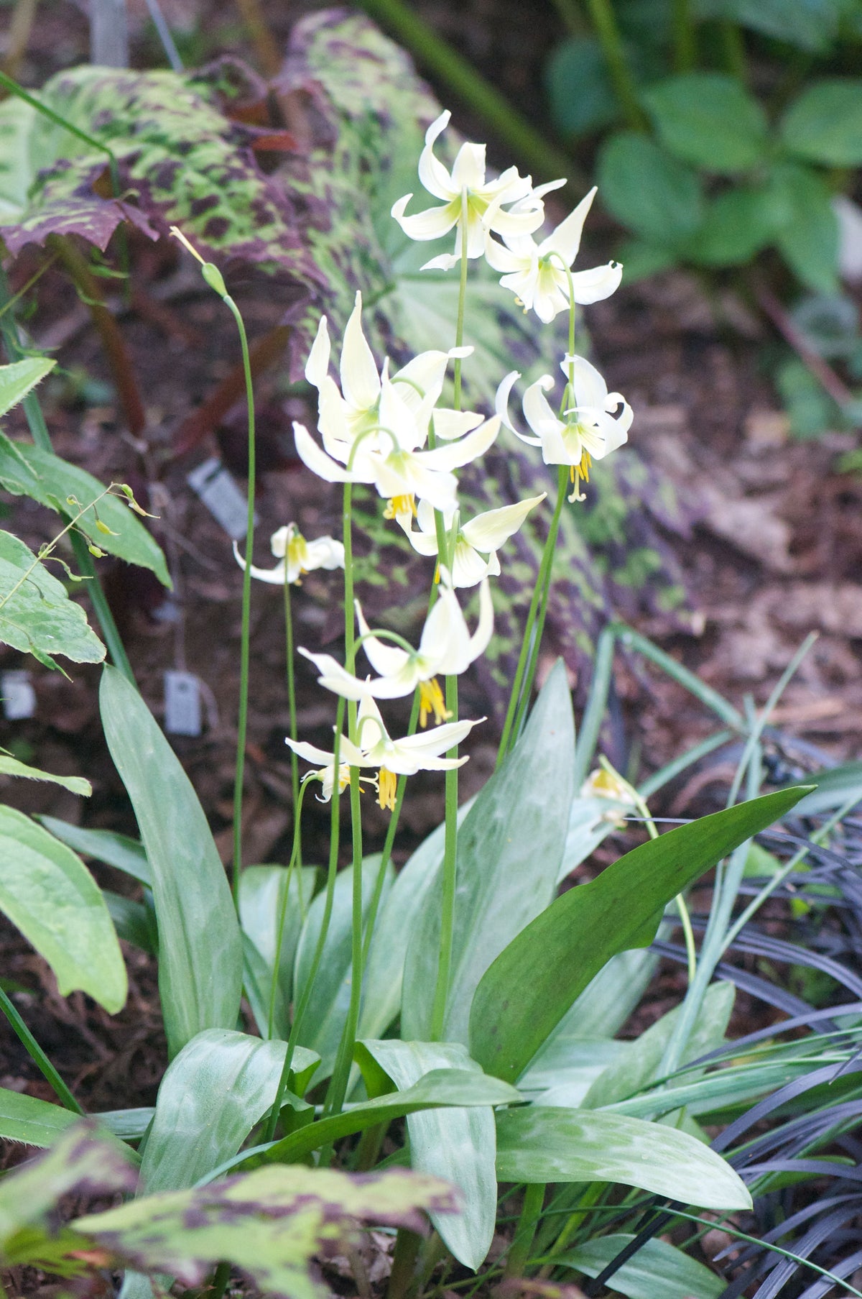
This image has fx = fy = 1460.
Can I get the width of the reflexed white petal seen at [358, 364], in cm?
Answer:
1.1 cm
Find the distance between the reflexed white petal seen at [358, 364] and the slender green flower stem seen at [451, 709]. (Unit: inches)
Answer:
4.8 in
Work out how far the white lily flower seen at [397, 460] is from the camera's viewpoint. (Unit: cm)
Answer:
44.4 cm
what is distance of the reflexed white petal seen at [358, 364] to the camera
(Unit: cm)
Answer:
45.3 cm
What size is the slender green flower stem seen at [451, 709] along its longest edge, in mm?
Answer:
296 mm
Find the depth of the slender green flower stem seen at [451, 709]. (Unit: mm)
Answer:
499 mm
